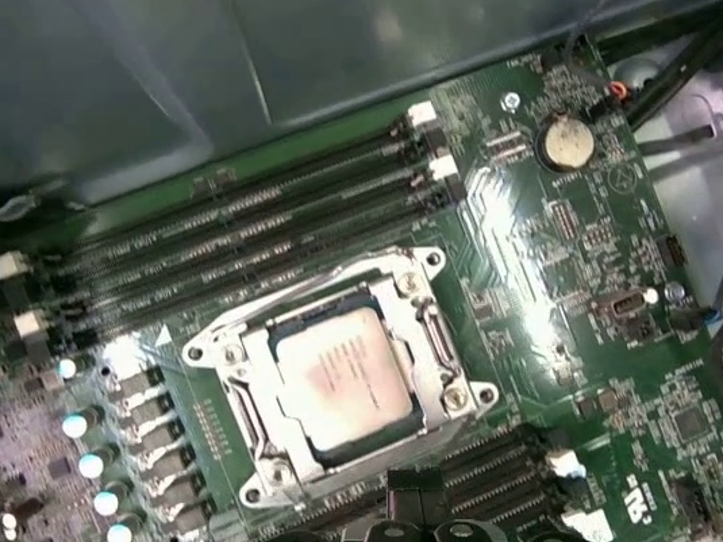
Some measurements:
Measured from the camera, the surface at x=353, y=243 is 20 centimeters away.
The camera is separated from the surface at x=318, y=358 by 19 centimeters.
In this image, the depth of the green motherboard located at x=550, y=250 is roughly 21 centimeters.
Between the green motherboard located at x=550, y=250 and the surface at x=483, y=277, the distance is 3 centimeters.
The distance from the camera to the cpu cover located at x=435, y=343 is 20 centimeters.
